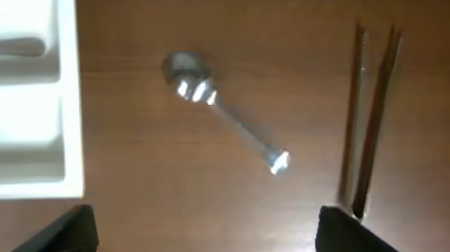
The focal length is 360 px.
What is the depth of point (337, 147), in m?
0.423
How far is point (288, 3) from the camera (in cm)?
41.4
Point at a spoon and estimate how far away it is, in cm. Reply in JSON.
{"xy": [187, 74], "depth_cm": 41.7}
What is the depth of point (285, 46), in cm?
41.6
